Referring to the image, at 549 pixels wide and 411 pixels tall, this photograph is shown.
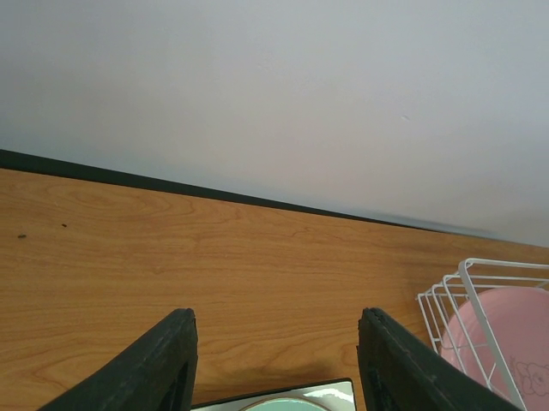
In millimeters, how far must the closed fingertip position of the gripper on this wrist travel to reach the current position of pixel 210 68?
270

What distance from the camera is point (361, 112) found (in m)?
0.362

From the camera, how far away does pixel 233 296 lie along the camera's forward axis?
15.11 inches

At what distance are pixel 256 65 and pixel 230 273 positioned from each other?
0.230 m

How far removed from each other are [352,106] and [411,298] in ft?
1.011

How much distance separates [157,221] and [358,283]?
0.924ft

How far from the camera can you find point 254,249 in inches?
16.83

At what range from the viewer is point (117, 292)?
0.334 m

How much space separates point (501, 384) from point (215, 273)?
13.97 inches

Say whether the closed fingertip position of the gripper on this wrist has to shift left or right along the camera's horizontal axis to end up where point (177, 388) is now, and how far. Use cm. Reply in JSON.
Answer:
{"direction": "left", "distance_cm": 2.4}

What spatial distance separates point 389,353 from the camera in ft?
0.231

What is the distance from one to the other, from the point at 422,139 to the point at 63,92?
1.290 feet

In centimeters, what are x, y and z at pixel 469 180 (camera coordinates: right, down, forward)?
(29.1, -3.9, 48.9)

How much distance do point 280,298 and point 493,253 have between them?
49.0 cm

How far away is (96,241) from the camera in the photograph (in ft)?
1.154

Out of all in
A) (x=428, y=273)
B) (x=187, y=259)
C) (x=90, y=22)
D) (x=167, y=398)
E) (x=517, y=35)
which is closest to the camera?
(x=167, y=398)

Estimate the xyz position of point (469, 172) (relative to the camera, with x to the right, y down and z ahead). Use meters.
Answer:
(0.280, -0.048, 0.471)

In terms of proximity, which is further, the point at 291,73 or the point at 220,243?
the point at 220,243

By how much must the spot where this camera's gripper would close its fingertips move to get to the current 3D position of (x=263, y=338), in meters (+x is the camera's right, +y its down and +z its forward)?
(-0.010, 0.113, 0.278)

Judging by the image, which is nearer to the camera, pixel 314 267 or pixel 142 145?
pixel 142 145

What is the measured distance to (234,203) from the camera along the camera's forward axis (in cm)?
45.4

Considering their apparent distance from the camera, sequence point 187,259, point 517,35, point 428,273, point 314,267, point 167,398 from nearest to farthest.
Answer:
point 167,398 < point 517,35 < point 187,259 < point 314,267 < point 428,273

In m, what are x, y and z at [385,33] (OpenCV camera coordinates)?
(0.098, -0.148, 0.285)

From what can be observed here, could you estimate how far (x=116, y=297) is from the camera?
0.331m

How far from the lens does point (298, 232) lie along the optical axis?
0.474 metres

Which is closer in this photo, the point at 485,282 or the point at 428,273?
the point at 428,273

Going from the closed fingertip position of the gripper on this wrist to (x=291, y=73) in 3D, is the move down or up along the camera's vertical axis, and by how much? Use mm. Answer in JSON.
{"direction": "up", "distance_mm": 160}
